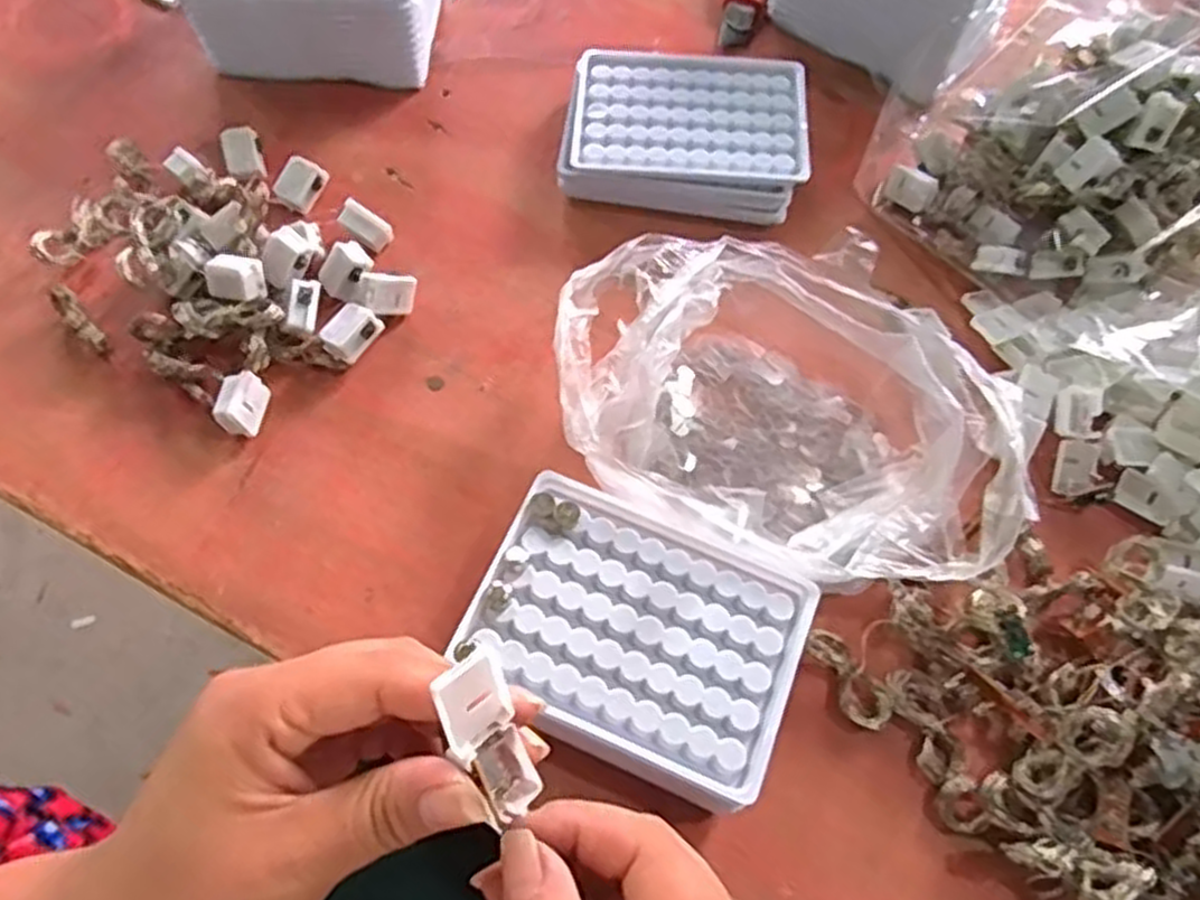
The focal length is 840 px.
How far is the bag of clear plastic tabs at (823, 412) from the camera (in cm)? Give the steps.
Endpoints: (557, 309), (1036, 513)
Real size ≈ 24.2 cm
Size in pixels = sqrt((1036 - 557)^2 + (513 - 309)^2) = 521 px
Distance = focal length * real size / size in pixels = 840 * 24.2 / 521 = 39.0 cm
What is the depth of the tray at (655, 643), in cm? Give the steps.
Endpoints: (482, 576), (784, 707)
Real size ≈ 13.8 cm
Size in pixels = sqrt((784 - 482)^2 + (707 - 576)^2) = 329 px
Distance = focal length * real size / size in pixels = 840 * 13.8 / 329 = 35.2 cm
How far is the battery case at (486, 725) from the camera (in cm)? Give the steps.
Endpoints: (456, 662), (512, 823)
Real size ≈ 4.6 cm
Size in pixels = sqrt((512 - 456)^2 + (823 - 662)^2) = 170 px
Distance = focal length * real size / size in pixels = 840 * 4.6 / 170 = 22.7 cm
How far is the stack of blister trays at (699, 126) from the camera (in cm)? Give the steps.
Endpoints: (562, 133), (810, 149)
Real size ≈ 14.4 cm
Size in pixels = sqrt((810 - 562)^2 + (149 - 133)^2) = 249 px
Distance = focal length * real size / size in pixels = 840 * 14.4 / 249 = 48.6 cm
